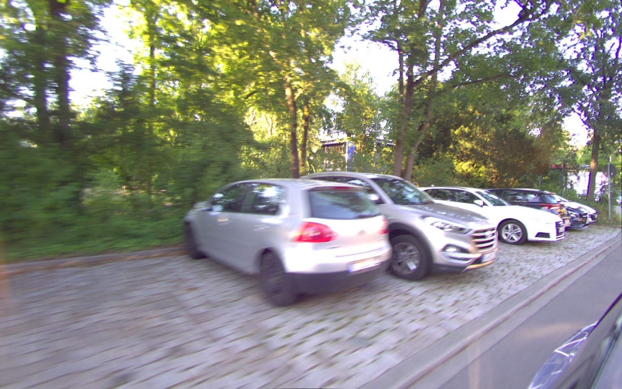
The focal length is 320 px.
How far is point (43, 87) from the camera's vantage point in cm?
663

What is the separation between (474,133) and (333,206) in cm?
1827

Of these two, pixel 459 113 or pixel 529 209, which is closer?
pixel 529 209

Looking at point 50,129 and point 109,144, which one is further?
point 109,144

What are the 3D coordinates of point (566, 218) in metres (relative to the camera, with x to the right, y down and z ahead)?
(8.09, 0.81, 10.01)

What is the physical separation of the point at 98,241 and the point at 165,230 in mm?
1243

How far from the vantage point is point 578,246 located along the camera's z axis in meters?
8.49

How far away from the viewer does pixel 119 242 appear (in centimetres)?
577

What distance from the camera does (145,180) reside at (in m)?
9.34

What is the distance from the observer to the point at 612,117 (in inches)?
558

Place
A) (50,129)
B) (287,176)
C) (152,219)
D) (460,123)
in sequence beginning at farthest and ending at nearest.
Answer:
(460,123), (50,129), (152,219), (287,176)

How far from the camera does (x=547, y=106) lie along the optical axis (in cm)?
1615

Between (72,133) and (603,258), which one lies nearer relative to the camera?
(603,258)

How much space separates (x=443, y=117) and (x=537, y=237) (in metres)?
17.1

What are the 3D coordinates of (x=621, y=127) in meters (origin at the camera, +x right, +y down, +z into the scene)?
(16.24, -3.13, 16.57)

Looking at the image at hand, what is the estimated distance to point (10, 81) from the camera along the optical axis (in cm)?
638

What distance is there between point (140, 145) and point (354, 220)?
744 centimetres

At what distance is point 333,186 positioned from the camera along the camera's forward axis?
4.01 m

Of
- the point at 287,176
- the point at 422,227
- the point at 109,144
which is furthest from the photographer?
the point at 109,144

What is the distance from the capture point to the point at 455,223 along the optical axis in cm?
467

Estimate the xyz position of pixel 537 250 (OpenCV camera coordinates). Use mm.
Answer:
(5564, 1392, 7758)

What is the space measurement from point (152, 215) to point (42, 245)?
200cm

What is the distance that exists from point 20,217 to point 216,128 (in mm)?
4595
